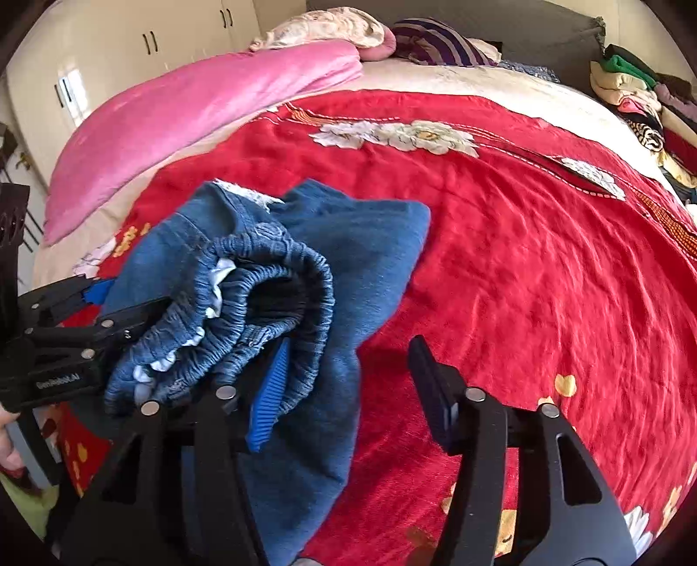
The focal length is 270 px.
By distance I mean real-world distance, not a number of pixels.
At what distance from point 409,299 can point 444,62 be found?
1.268 meters

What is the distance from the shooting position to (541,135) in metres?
0.285

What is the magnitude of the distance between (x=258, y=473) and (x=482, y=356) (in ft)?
0.384

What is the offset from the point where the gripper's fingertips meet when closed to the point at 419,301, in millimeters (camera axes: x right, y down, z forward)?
(38, -24, 13)

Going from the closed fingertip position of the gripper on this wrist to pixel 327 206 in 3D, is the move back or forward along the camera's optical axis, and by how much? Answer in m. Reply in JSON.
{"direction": "forward", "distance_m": 0.039}

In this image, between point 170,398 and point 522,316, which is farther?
point 522,316

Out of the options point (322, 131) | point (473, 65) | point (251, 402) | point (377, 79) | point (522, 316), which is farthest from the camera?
point (473, 65)

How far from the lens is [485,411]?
0.206 ft

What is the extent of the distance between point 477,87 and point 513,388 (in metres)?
0.770

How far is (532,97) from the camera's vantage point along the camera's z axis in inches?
19.32

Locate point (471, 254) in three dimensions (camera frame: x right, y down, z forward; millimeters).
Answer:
(78, -15, 157)

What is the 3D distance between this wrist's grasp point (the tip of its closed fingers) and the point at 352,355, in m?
0.027

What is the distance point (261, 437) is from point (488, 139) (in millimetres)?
355

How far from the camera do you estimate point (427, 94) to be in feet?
1.270

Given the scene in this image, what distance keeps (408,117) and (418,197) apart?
0.709 feet

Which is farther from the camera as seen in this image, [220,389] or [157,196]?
[157,196]

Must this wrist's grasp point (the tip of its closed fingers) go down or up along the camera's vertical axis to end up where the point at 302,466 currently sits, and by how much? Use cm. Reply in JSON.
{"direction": "down", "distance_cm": 4.2}

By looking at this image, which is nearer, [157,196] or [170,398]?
[170,398]

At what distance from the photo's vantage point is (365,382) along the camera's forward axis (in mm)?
119

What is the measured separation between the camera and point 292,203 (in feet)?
0.583

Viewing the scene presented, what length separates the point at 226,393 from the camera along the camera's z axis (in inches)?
2.80

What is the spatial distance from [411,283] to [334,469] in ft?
0.344

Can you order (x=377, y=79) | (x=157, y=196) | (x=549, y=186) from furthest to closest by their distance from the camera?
(x=377, y=79)
(x=157, y=196)
(x=549, y=186)

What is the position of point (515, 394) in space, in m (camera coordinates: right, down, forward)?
(0.081, 0.056, 0.103)

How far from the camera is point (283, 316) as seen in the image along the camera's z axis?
0.347 ft

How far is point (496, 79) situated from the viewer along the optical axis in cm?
64.9

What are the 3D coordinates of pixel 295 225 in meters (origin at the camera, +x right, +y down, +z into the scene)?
(-0.032, -0.032, 0.161)
